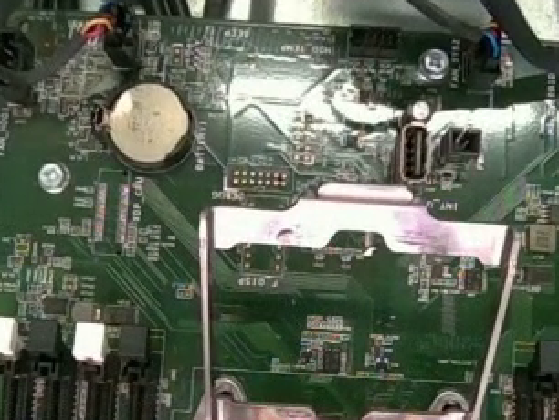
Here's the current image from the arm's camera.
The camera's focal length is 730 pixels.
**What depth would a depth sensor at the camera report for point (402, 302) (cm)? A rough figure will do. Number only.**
18

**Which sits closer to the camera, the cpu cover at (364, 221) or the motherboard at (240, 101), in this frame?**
cpu cover

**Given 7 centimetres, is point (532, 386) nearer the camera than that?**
no

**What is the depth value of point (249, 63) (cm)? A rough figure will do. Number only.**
19

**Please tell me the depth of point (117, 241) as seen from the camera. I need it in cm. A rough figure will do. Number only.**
18

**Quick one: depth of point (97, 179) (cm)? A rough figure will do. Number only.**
19

